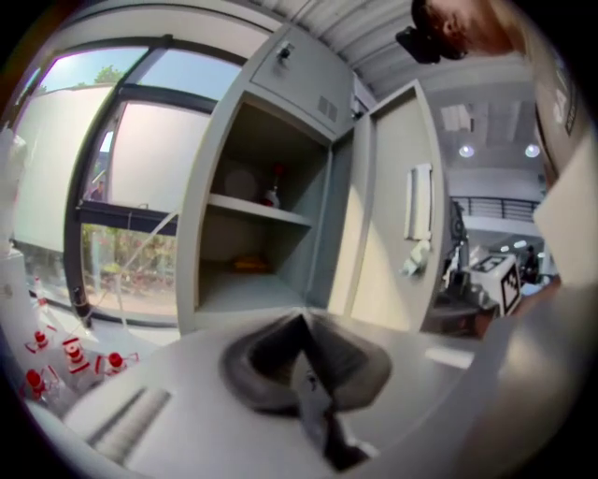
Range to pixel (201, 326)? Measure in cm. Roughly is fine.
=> Roughly 19 cm.
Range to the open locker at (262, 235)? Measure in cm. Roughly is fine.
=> Roughly 62 cm.
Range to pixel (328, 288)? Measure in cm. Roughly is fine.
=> Roughly 31 cm.
